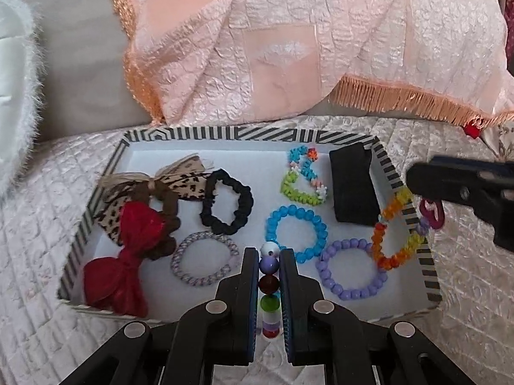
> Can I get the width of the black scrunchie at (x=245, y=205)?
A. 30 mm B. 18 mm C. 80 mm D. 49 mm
D.
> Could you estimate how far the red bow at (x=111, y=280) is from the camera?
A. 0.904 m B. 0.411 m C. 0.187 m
C.
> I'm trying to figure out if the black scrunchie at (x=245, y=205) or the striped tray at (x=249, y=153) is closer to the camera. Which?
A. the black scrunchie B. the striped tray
A.
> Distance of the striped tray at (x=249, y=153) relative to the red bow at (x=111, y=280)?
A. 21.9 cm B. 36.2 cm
A.
